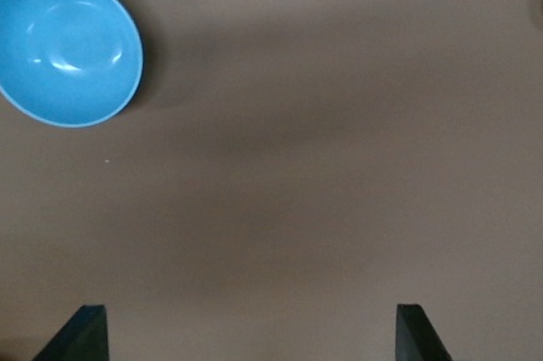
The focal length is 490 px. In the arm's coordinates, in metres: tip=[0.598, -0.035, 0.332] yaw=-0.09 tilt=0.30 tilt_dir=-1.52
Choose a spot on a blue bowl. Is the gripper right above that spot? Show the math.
Blue bowl: pixel (62, 48)
Spot straight below the gripper: (257, 62)
Error right in the picture ≈ -0.183 m
Error up in the picture ≈ 0.022 m
Picture right, in the arm's axes = (cos(yaw), sin(yaw)) = (cos(-0.09), sin(-0.09)) = (0.996, -0.090)
Picture up, in the arm's axes = (-sin(yaw), cos(yaw)) = (0.090, 0.996)
Move = error right * picture right + error up * picture up = -0.183 * (0.996, -0.090) + 0.022 * (0.090, 0.996) = (-0.180, 0.038) m
Goal = tip + move = (0.598, -0.035) + (-0.180, 0.038) = (0.418, 0.003) m
Length of the move = sqrt((-0.180)^2 + 0.038^2) = 0.184 m
Lined up (within 0.02 m)? 0.184 >= 0.02, so no
